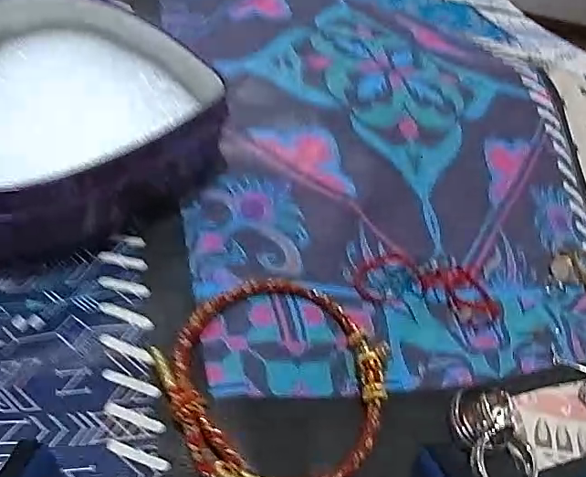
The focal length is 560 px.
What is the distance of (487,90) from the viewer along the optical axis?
248 mm

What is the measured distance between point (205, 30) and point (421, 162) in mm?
104

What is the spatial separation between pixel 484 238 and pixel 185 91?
0.405 ft

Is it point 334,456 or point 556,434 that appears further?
point 556,434

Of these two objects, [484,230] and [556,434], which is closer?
[556,434]

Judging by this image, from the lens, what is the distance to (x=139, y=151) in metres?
0.15

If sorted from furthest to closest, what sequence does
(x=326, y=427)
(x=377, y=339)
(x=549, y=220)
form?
(x=549, y=220), (x=377, y=339), (x=326, y=427)

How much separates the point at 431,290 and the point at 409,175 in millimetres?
49

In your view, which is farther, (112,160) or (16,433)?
(112,160)

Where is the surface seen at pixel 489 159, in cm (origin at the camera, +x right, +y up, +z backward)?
(8.4, 3.5, -22.7)

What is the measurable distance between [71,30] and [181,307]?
0.12 m

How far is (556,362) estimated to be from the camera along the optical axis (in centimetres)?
17.7

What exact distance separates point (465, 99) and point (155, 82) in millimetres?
136

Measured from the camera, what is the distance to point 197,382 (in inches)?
5.35

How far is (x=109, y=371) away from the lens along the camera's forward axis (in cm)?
13.4

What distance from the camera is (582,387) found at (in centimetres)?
17.1

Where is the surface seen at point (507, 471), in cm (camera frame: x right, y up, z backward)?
(6.3, -6.4, -14.2)

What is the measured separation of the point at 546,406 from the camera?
0.531 ft

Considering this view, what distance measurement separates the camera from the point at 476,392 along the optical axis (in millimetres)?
158

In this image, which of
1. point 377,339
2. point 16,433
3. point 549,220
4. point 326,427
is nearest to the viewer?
point 16,433

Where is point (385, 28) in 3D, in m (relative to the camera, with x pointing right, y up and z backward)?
(0.048, 0.105, -0.265)

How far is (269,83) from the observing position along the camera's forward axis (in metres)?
0.21

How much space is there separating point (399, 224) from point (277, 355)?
0.07m
